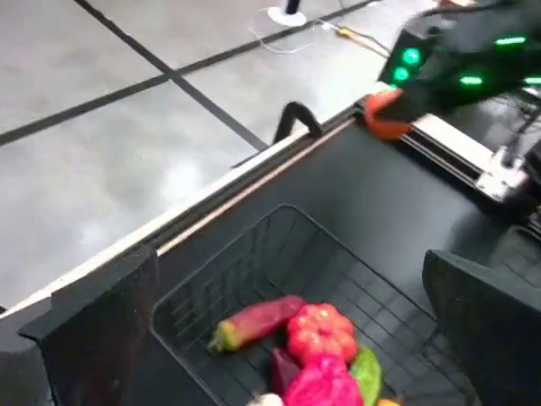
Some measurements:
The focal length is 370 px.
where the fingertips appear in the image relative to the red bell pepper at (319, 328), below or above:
above
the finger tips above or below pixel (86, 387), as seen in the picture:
above
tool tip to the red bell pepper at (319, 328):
342 mm
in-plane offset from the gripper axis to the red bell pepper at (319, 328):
55 mm right and 223 mm down
